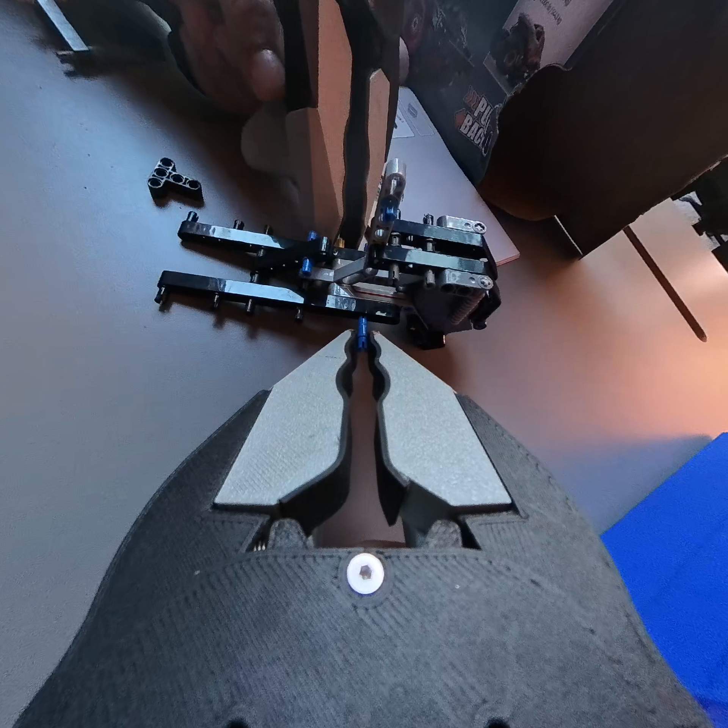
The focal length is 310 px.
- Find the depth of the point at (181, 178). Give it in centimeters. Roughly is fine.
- 17 cm
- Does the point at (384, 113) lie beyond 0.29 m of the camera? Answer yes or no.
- No
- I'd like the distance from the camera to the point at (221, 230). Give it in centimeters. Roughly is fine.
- 16 cm
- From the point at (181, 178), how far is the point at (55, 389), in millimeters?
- 123 mm
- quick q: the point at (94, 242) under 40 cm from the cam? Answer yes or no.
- Yes
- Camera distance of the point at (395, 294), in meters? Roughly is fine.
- 0.16 m
